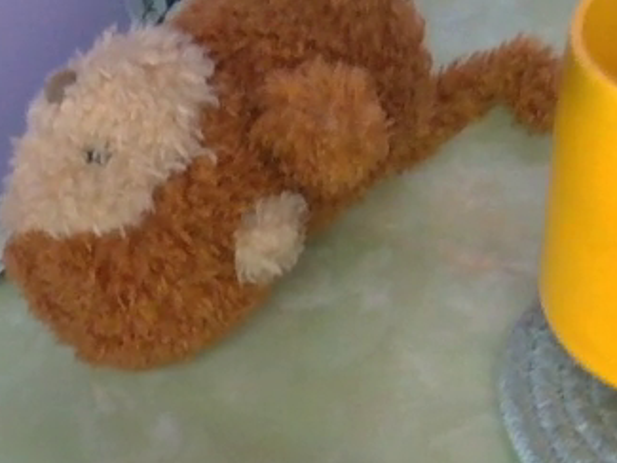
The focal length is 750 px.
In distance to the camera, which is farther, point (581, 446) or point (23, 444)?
point (23, 444)

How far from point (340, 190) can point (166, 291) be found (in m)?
0.069

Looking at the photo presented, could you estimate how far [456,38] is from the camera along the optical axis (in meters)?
0.388

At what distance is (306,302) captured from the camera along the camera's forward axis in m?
0.275

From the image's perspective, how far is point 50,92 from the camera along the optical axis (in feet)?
0.745

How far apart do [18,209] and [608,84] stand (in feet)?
0.536

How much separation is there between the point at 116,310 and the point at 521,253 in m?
0.146

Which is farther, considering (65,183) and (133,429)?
(133,429)

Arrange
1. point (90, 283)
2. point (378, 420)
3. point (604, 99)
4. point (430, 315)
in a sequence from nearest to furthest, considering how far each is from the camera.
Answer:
point (604, 99), point (90, 283), point (378, 420), point (430, 315)

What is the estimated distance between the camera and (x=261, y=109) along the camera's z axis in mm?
236

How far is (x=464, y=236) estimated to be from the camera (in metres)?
0.288

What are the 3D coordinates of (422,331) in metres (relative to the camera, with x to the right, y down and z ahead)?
(0.038, 0.034, 0.258)

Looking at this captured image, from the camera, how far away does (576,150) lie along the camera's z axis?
18.5 centimetres

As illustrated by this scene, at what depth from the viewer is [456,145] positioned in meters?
0.328

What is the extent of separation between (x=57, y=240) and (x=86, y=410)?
69 mm

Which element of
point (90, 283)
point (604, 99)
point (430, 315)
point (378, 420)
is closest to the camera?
point (604, 99)

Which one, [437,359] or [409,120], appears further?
[409,120]

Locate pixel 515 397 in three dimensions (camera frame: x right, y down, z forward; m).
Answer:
(0.062, 0.051, 0.234)

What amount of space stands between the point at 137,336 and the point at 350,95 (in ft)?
0.315

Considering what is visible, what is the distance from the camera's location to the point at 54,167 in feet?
0.714

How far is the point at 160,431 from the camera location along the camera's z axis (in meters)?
0.241

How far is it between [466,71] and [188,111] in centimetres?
15.5

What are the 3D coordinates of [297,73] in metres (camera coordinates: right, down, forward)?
(-0.004, -0.049, 0.240)
